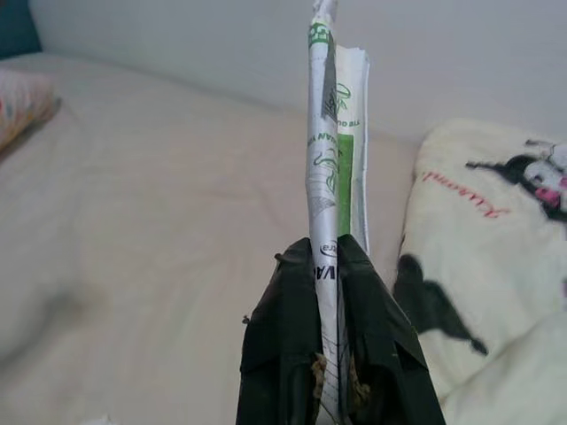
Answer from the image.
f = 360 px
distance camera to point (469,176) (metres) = 0.639
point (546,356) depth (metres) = 0.305
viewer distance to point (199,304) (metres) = 0.447
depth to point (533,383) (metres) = 0.289
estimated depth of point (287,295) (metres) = 0.073
